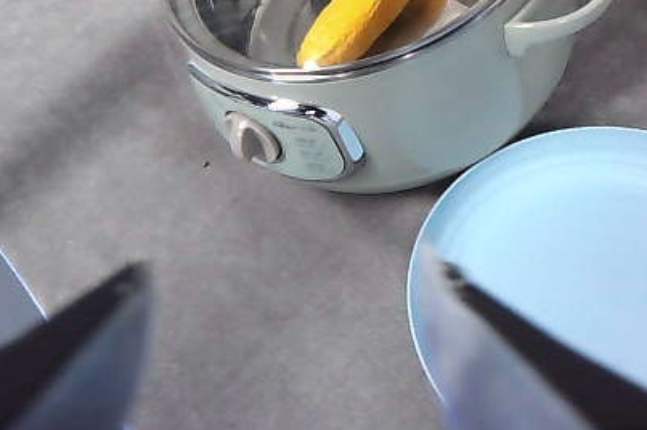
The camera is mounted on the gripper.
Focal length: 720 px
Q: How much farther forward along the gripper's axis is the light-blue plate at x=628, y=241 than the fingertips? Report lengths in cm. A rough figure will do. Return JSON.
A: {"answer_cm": 23}
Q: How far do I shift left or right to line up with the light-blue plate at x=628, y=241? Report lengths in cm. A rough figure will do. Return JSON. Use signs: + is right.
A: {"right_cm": 19}
